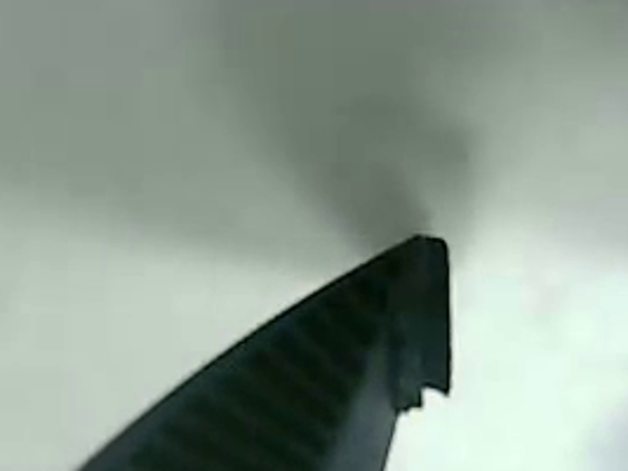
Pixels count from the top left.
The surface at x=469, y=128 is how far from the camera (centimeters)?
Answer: 12.0 centimeters
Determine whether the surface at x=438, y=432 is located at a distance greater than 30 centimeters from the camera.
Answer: No
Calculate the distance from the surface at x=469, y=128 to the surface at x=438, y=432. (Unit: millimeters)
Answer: 44 millimeters
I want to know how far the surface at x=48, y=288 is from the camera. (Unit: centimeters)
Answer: 13.9 centimeters
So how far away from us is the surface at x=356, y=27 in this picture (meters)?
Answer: 0.117 meters
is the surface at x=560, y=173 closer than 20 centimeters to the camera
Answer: Yes
